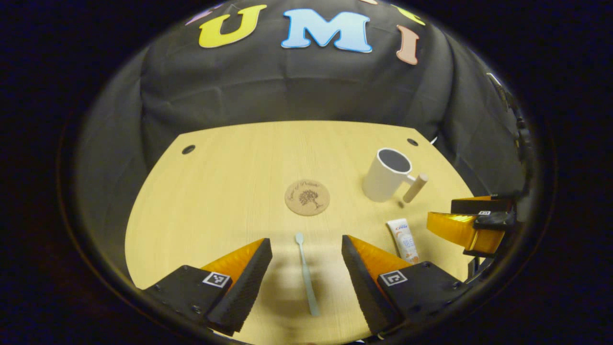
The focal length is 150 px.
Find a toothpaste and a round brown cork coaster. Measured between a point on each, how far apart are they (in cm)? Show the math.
Toothpaste: pixel (399, 225), depth: about 27.2 cm
Round brown cork coaster: pixel (307, 194), depth: about 35.4 cm
Offset across the image: about 21.0 cm
Depth offset = 35.4 - 27.2 = 8.2 cm
Distance = sqrt(offset across the image^2 + depth offset^2) = sqrt(21.0^2 + 8.2^2) = 22.5 cm
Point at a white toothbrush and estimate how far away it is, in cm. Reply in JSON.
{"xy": [307, 284], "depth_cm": 20.5}
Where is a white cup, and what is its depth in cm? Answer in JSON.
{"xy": [394, 162], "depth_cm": 32.2}
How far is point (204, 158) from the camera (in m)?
0.449
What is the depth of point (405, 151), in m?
0.499
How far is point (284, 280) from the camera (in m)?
0.213
